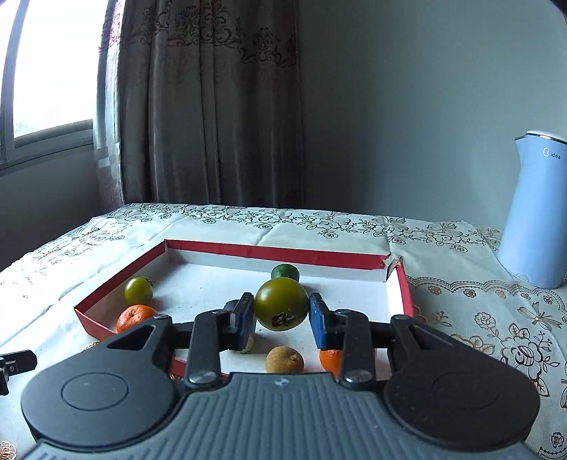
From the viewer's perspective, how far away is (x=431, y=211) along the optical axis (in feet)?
2.959

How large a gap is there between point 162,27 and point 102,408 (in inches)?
35.64

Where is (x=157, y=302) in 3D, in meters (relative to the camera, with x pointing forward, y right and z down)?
(0.276, -0.142, 0.077)

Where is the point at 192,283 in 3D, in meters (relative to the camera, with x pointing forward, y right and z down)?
(0.314, -0.110, 0.059)

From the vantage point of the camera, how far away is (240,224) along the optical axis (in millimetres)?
494

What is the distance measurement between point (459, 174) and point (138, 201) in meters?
1.085

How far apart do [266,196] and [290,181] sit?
156mm

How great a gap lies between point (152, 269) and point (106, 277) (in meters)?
0.079

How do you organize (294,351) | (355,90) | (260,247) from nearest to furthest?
(294,351) → (260,247) → (355,90)

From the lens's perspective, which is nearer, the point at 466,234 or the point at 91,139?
the point at 466,234

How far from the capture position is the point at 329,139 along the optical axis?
113.0 centimetres

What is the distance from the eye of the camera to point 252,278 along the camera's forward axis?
32.3 cm

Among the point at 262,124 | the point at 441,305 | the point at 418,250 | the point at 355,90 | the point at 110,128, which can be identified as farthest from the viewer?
the point at 262,124

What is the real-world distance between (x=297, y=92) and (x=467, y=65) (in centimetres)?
78.8

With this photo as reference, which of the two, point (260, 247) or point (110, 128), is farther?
point (110, 128)

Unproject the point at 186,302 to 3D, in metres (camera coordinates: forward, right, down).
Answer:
(0.280, -0.106, 0.075)

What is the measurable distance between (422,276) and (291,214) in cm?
29.8

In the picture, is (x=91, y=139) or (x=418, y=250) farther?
(x=91, y=139)

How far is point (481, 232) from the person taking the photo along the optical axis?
0.432m

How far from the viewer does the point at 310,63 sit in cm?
105.8

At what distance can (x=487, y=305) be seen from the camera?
24.2cm

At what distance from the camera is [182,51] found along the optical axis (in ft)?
2.242

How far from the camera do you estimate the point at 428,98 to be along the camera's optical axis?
0.779 metres
